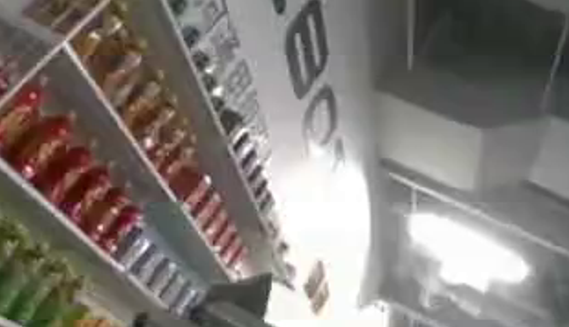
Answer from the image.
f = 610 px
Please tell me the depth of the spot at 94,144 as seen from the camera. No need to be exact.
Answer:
223 centimeters
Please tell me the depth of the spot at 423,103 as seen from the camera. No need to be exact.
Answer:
475 centimeters
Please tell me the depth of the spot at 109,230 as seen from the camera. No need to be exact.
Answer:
246 centimeters
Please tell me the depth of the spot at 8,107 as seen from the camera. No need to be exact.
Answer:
178 centimeters
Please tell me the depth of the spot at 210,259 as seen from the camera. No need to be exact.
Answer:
311 centimeters
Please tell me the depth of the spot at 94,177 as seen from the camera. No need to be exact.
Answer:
224 centimeters
